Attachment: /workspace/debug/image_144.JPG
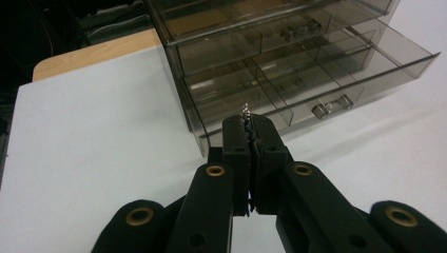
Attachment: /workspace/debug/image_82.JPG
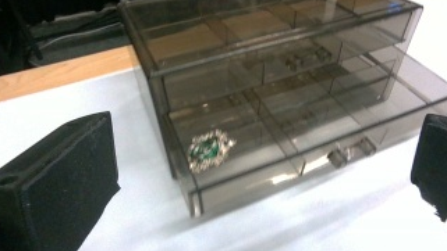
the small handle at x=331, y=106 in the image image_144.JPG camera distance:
19.2 cm
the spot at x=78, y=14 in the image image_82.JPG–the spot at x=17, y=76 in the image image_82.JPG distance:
187.9 cm
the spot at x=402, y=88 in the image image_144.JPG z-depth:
26.8 cm
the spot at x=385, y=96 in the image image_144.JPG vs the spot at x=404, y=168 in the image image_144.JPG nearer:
the spot at x=404, y=168 in the image image_144.JPG
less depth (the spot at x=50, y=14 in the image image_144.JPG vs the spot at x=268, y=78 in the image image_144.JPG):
the spot at x=268, y=78 in the image image_144.JPG
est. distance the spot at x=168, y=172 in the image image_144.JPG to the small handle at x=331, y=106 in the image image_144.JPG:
15.9 cm
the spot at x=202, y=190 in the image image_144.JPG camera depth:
6.5 cm
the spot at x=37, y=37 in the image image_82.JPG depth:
184.0 cm
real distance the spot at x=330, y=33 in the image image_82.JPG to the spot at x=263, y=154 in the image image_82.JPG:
11.2 cm
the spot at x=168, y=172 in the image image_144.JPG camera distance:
22.0 cm
